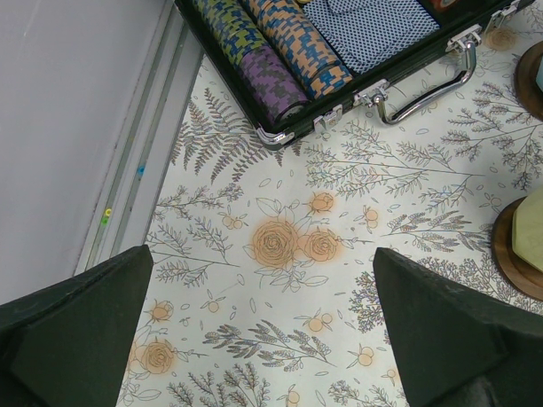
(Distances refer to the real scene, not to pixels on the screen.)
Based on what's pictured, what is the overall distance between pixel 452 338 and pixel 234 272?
0.850 feet

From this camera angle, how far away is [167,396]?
1.040 ft

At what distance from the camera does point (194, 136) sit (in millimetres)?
375

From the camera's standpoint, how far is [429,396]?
102mm

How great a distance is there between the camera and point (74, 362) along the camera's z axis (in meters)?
0.087

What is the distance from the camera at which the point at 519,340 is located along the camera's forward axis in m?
0.069

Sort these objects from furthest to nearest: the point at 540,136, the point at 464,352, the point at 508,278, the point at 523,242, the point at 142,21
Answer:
the point at 142,21, the point at 540,136, the point at 508,278, the point at 523,242, the point at 464,352

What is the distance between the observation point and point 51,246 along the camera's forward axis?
1.192ft

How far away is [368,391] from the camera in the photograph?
0.992 feet

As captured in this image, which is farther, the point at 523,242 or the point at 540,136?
the point at 540,136

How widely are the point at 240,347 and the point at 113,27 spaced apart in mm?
336

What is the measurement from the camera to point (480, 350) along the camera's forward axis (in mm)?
80

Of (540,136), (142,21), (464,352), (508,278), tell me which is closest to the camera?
(464,352)

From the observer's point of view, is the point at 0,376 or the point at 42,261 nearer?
the point at 0,376

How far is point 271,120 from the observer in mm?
330

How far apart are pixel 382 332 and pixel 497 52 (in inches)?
11.13

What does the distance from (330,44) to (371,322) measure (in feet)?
0.818

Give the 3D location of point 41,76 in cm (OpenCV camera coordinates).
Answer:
(-19.0, -10.5, 31.1)

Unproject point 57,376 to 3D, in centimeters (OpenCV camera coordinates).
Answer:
(-4.5, 3.7, 7.9)

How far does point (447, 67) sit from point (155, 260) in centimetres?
32.8

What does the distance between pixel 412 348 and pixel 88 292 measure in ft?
0.305

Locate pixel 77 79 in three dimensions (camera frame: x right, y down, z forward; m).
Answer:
(-0.181, -0.116, 0.352)

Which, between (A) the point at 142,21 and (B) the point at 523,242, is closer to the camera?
(B) the point at 523,242
